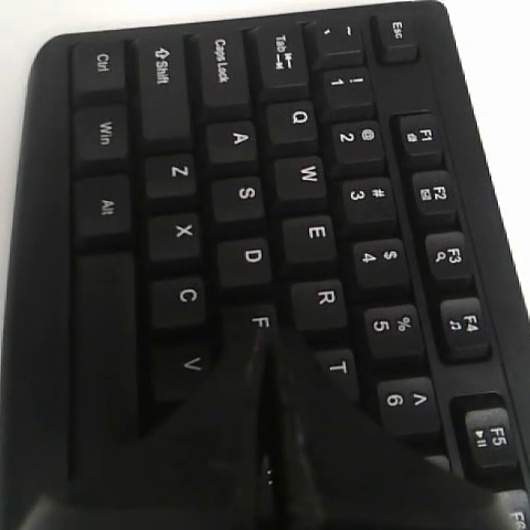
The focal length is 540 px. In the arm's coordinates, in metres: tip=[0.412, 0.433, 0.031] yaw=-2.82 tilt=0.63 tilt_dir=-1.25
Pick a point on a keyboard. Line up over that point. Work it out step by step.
Keyboard: at (279, 170)
Going straight down, the gripper lands at: (264, 394)
Gap right in the image ≈ 0.003 m
Gap up in the image ≈ 0.064 m
Image right, in the arm's axes = (cos(yaw), sin(yaw)) = (cos(-2.82), sin(-2.82)) = (-0.949, -0.316)
Image up, in the arm's axes = (-sin(yaw), cos(yaw)) = (0.316, -0.949)
Move = gap right × image right + gap up × image up = 0.003 × (-0.949, -0.316) + 0.064 × (0.316, -0.949) = (0.017, -0.062) m
New position = tip + move = (0.412, 0.433) + (0.017, -0.062) = (0.429, 0.371) m
Distance to move = √(0.017² + (-0.062)²) = 0.064 m
Lined up to begin with (within 0.02 m)? 0.064 ≥ 0.02, so no
